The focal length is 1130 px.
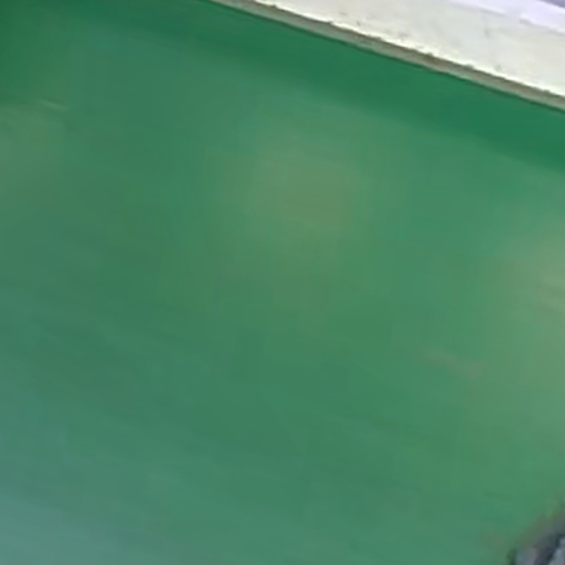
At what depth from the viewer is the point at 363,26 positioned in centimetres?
61.9

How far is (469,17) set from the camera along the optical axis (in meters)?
0.637

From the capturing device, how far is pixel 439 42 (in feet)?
2.032

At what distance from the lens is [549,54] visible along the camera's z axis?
24.39 inches

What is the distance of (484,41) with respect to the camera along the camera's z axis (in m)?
0.622

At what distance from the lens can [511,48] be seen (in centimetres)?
62.0
